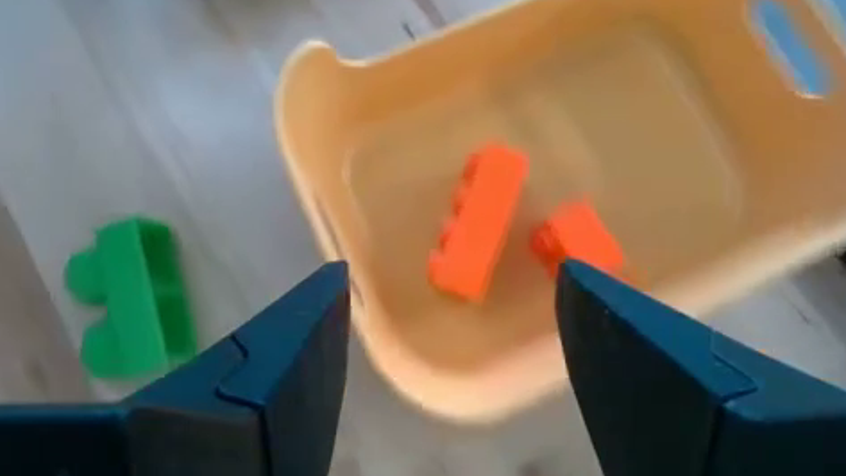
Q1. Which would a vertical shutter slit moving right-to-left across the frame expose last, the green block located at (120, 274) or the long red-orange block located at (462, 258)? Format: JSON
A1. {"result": "the green block"}

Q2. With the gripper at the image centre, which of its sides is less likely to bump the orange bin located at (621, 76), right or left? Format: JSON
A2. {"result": "left"}

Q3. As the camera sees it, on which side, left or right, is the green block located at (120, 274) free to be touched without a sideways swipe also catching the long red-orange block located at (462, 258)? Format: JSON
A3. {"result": "left"}

